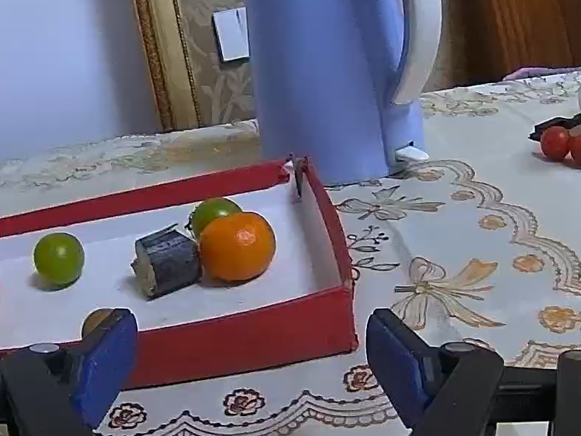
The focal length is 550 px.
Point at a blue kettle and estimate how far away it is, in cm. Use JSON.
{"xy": [342, 51], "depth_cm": 41.0}
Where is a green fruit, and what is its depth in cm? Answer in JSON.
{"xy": [56, 254], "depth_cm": 34.0}
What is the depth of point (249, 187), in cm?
40.8
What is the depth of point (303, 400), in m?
0.217
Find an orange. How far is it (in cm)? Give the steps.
Location: (236, 247)
Edges: (200, 255), (275, 240)
Size in pixels = √((275 - 200)² + (255 - 240)²) = 76 px
True size ≈ 4.4 cm
Distance from the camera = focal length · true size / size in pixels = 550 · 4.4 / 76 = 31.8 cm
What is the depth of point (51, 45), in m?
0.986
